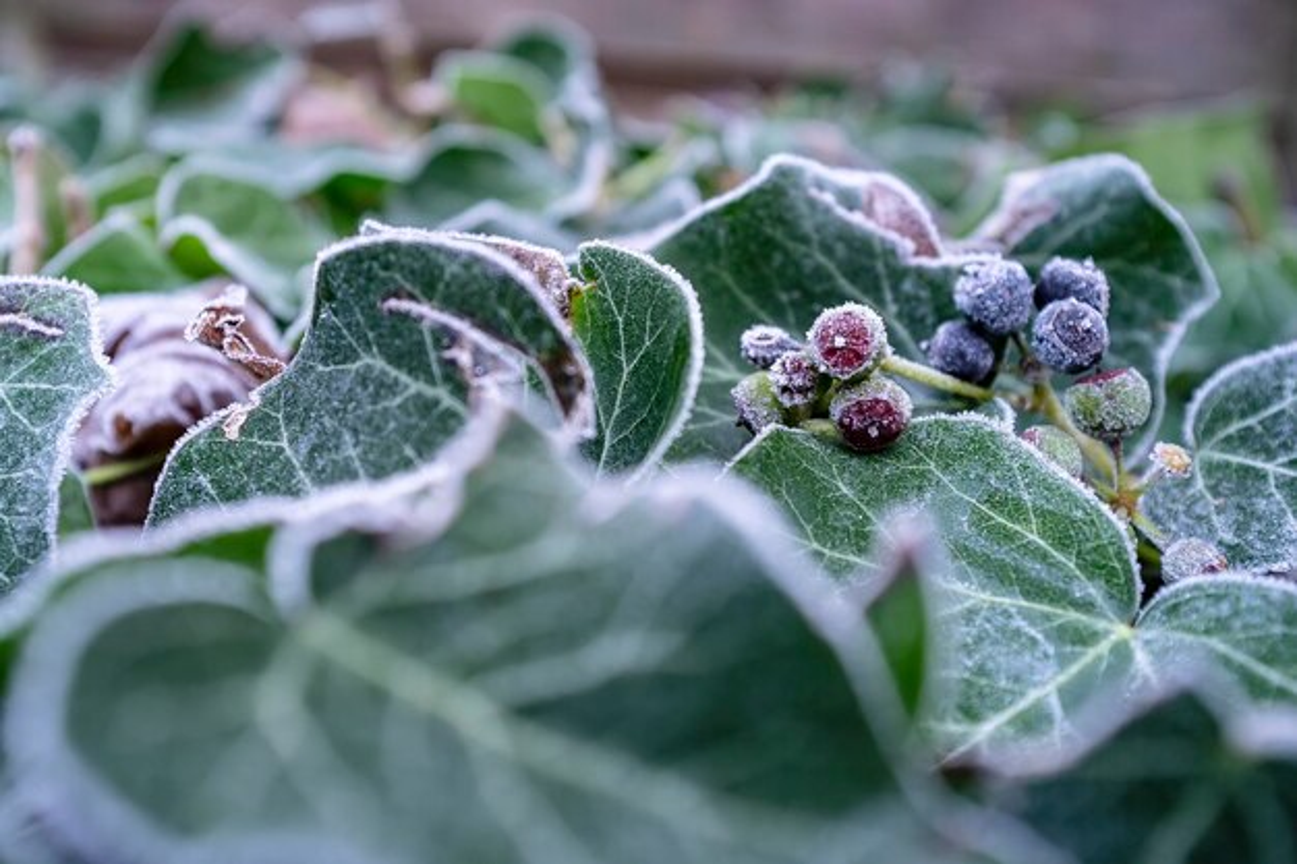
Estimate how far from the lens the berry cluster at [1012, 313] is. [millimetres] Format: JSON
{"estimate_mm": 176}
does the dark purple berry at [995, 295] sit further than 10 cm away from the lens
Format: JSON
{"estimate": true}
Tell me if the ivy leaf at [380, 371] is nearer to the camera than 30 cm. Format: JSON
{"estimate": true}
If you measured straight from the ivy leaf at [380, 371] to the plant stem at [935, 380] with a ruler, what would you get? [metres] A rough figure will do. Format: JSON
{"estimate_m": 0.05}
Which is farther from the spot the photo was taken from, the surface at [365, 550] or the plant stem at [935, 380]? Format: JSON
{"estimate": "plant stem at [935, 380]"}
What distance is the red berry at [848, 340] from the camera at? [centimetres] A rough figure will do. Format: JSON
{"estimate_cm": 16}
